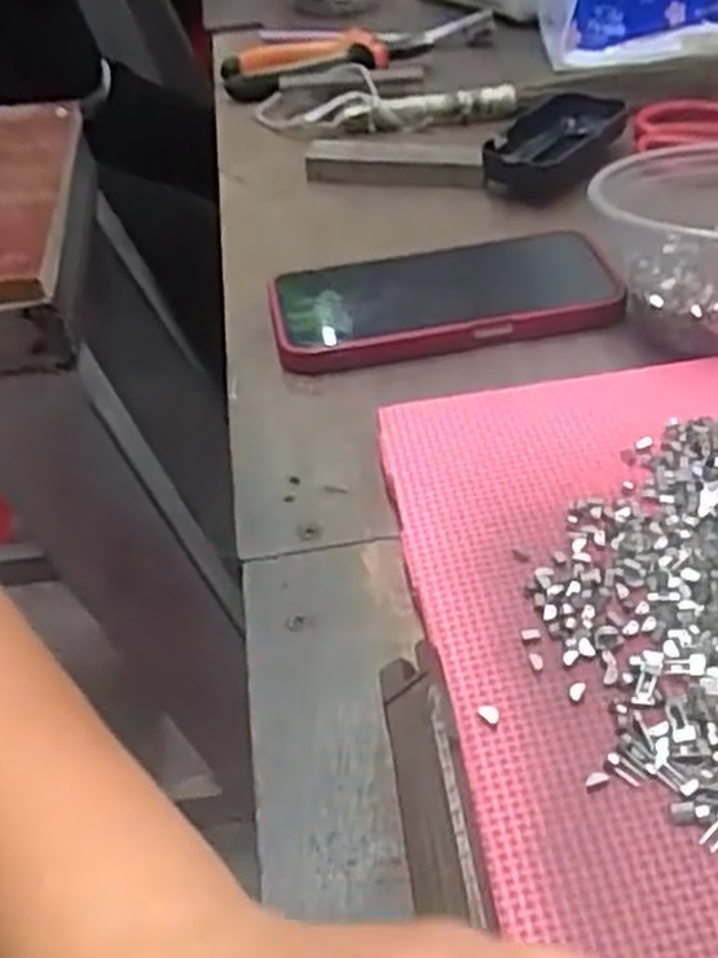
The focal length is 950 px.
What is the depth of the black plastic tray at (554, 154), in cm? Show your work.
Edge pixels: (497, 191), (618, 99)
Physical size: about 9.5 cm
Size in pixels = sqrt((618 - 497)^2 + (191 - 99)^2) = 152 px
Distance from the camera = focal length * physical size / size in pixels = 950 * 9.5 / 152 = 59.4 cm
